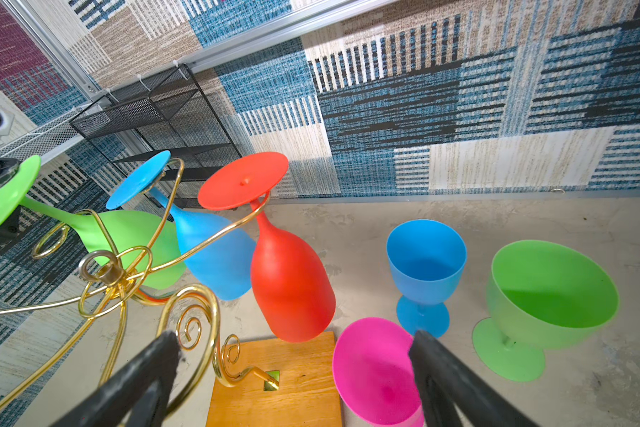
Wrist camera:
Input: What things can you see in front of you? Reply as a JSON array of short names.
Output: ["gold metal glass rack", "red goblet", "blue goblets", "green goblets", "pink cup", "wooden board", "black wire shelf", "patchwork-patterned backdrop"]
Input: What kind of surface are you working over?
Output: It is a greyish-beige surface with a mottled, concrete-like look.
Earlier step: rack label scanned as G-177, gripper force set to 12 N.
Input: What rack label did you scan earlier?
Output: G-177
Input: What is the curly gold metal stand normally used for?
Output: Hanging stemmed glasses
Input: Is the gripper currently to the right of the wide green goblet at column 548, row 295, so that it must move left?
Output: nope
